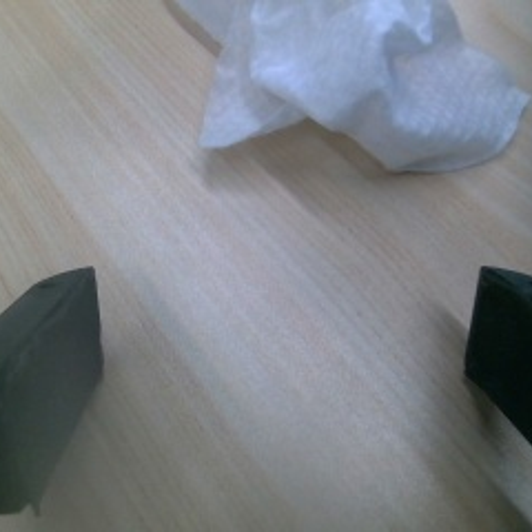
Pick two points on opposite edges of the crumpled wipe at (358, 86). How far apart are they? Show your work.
Real span ~ 8.5 cm
Edge pixels: (213, 86), (515, 86)
Apparent span = 515 - 213 = 302 px
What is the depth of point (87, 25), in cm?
15.4
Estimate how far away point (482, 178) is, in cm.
12.4
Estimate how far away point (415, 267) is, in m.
0.113
